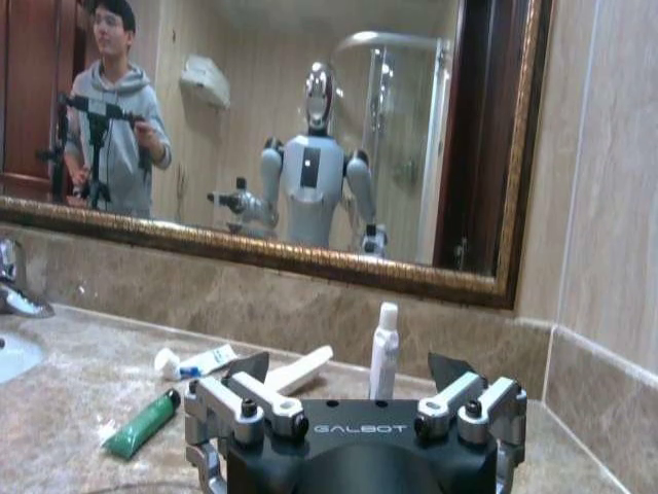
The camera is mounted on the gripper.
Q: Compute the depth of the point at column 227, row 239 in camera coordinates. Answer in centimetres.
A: Approximately 71cm.
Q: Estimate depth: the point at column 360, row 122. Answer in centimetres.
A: Approximately 247cm.
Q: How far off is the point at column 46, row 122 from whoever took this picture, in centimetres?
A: Approximately 196cm.
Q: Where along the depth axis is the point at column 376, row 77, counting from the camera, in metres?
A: Approximately 2.35m.
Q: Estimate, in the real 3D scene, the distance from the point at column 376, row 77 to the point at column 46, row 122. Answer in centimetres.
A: Approximately 206cm.
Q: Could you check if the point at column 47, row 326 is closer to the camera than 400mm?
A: Nope.
